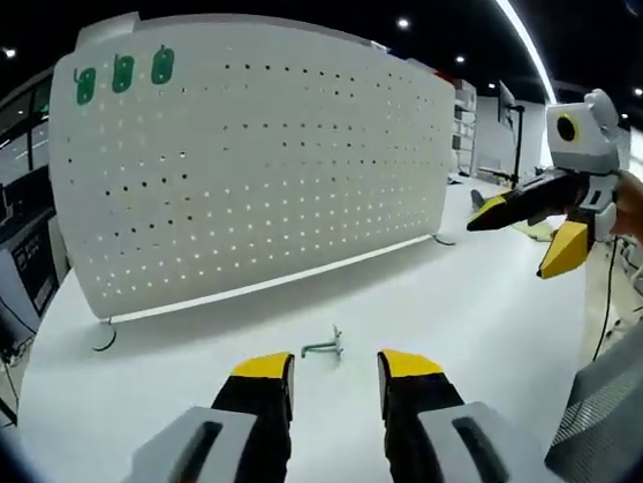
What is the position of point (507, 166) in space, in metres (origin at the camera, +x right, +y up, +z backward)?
(3.642, 1.472, -3.594)

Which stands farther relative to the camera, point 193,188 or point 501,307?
point 501,307

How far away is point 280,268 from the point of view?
36.3cm

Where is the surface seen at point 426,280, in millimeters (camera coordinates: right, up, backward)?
(177, -67, -380)

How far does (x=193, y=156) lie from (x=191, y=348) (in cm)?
22.4

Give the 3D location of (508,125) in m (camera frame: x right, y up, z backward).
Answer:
(1.584, 0.993, -1.438)

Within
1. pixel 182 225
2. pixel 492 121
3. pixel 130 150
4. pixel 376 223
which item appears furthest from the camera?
pixel 492 121

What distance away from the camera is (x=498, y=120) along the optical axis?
4.351 feet

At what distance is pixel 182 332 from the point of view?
0.852ft

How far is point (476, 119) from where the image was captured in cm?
381.3

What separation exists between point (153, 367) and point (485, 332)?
1.360 feet

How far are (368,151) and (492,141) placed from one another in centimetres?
533.3

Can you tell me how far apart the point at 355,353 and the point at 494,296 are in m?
0.262

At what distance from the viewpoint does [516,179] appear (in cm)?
150.8

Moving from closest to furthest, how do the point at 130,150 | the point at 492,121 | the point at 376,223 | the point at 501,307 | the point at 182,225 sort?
the point at 130,150, the point at 182,225, the point at 501,307, the point at 376,223, the point at 492,121

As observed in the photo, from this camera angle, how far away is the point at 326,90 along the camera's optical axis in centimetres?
28.9

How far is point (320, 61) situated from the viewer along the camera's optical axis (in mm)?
266

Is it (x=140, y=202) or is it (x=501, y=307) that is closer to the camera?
(x=140, y=202)

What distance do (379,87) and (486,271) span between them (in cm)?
39.4

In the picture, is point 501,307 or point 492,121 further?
point 492,121

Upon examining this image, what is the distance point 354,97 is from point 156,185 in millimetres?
293

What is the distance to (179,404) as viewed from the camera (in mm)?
168

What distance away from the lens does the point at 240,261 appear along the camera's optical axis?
324 mm
